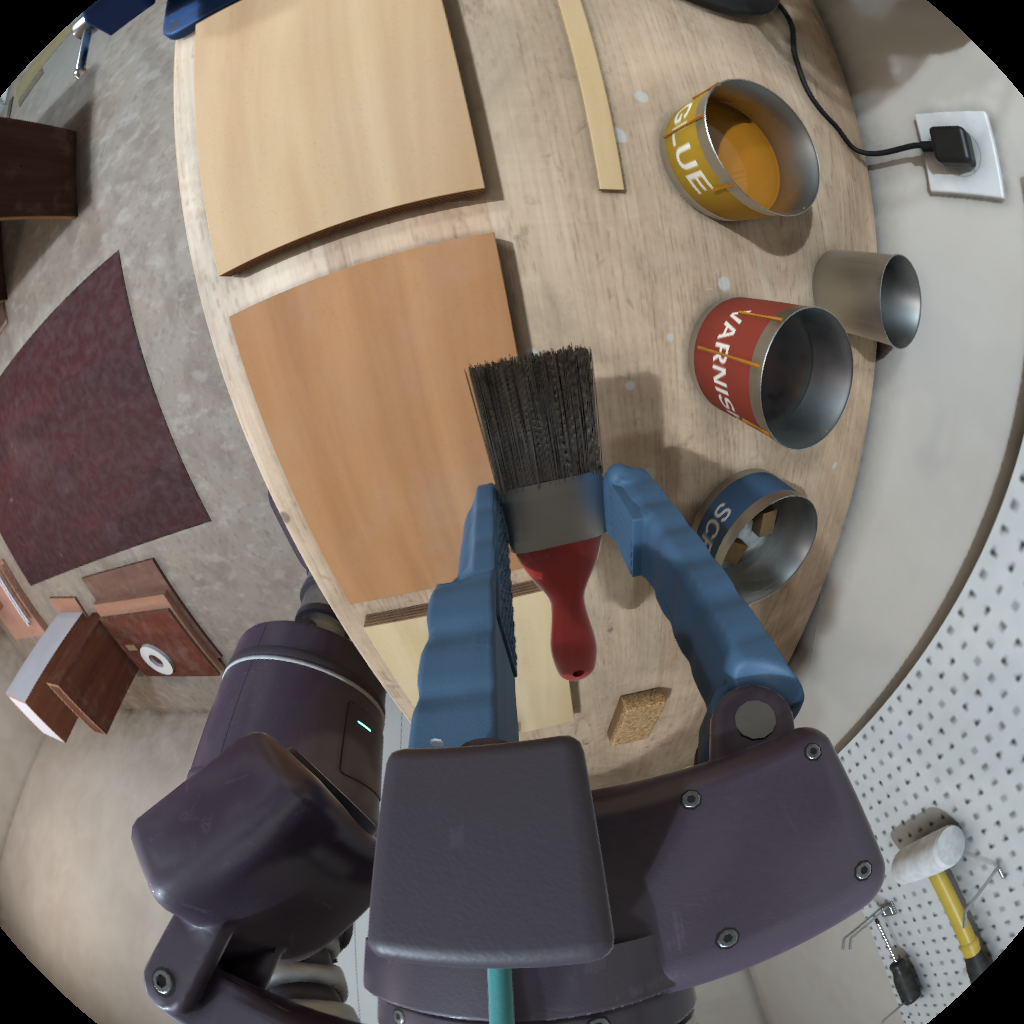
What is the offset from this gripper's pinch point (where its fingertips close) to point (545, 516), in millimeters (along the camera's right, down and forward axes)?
(20, 2, -14)

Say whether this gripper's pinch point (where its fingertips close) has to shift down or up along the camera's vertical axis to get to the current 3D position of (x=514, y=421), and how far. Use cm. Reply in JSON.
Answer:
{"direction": "up", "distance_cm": 3.8}

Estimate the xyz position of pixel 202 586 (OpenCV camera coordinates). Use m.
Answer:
(-1.322, 0.318, 1.318)

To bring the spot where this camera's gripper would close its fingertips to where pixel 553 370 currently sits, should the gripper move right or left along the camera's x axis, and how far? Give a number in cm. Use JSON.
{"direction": "right", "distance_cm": 2.1}

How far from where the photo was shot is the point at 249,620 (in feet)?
4.717

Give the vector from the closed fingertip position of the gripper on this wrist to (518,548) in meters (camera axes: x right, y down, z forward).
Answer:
(0.008, 0.018, -0.005)

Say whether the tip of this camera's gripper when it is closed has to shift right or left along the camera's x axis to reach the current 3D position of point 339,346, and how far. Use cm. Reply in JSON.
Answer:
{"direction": "left", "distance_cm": 10.4}

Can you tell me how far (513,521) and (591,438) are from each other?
0.054 m

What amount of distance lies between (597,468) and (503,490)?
0.045 meters

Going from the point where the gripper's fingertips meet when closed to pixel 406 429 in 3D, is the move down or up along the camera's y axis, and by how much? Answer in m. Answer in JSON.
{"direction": "up", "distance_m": 0.055}

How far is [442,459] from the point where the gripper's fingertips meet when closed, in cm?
8.6

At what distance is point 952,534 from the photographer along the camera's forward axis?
0.225m

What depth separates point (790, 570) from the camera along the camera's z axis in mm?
337

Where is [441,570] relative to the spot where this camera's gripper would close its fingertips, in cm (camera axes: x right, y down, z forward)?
(-5.3, 4.7, 11.2)

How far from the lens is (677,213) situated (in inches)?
8.34

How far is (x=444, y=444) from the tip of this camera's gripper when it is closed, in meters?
0.085

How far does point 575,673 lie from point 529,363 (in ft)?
0.692

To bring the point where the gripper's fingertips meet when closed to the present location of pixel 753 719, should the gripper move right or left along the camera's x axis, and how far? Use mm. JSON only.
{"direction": "right", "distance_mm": 62}

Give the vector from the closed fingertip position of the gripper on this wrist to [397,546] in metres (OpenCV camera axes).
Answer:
(-0.084, 0.027, 0.094)

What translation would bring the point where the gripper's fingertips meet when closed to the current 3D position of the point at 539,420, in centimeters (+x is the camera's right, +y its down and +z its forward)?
(1.6, -3.9, -3.8)
